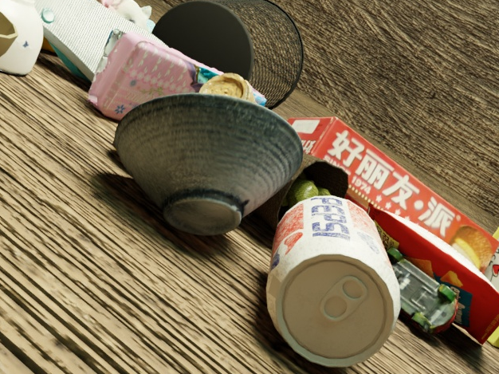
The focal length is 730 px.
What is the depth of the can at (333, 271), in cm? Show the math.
Endpoints: (333, 196), (333, 367)
Physical size ≈ 11.2 cm
Size in the image = 367 − 196 = 171 px
Depth = focal length × physical size / size in the image = 730 × 11.2 / 171 = 47.8 cm
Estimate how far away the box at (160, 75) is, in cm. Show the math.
Endpoints: (112, 32), (218, 74)
Physical size ≈ 11.9 cm
Size in the image = √((218 − 112)² + (74 − 32)²) = 114 px
Depth = focal length × physical size / size in the image = 730 × 11.9 / 114 = 76.2 cm
